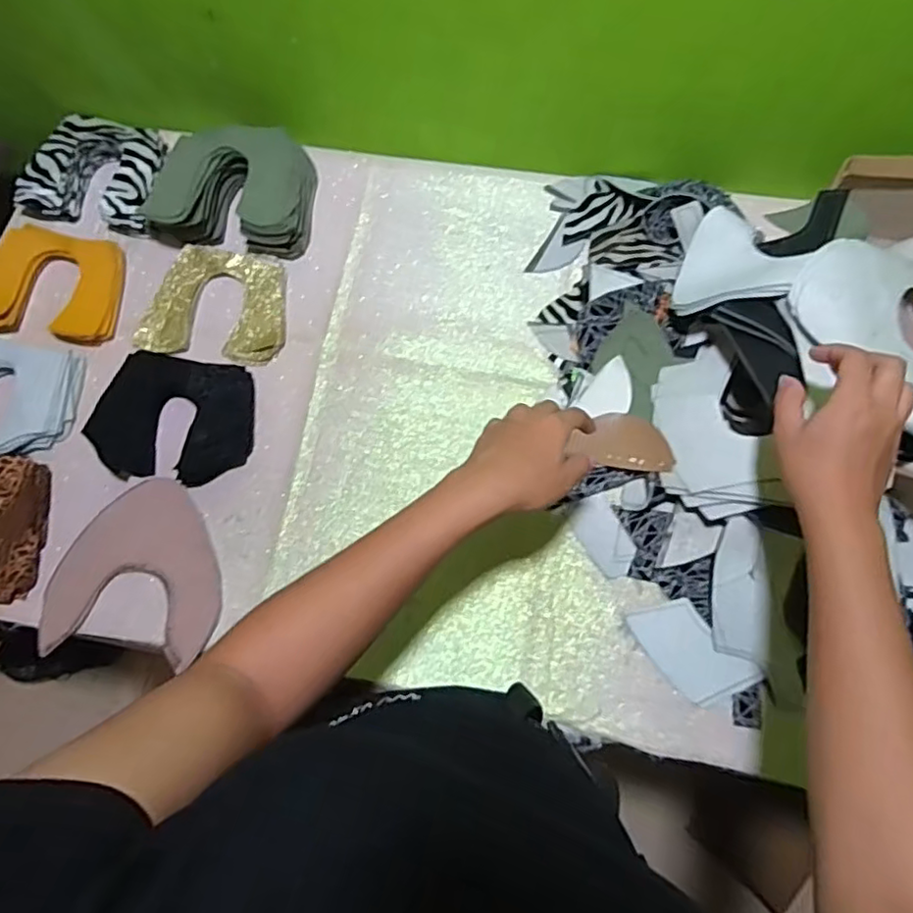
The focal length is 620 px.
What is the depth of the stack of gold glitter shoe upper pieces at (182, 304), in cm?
69.5
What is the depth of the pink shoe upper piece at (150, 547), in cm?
59.3
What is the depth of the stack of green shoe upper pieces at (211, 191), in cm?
72.1
